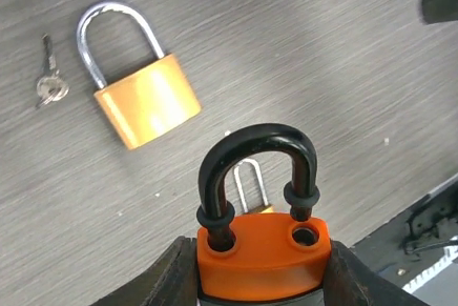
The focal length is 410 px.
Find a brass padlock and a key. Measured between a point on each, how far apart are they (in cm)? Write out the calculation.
Brass padlock: pixel (152, 101), depth ≈ 31.2 cm
Key: pixel (53, 88), depth ≈ 29.4 cm
Gap in the image plane ≈ 6.8 cm
Depth gap = 31.2 - 29.4 = 1.8 cm
Total distance = sqrt(gap in the image plane^2 + depth gap^2) = sqrt(6.8^2 + 1.8^2) = 7.0 cm
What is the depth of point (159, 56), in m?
0.316
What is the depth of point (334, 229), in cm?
46.0
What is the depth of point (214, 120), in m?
0.357
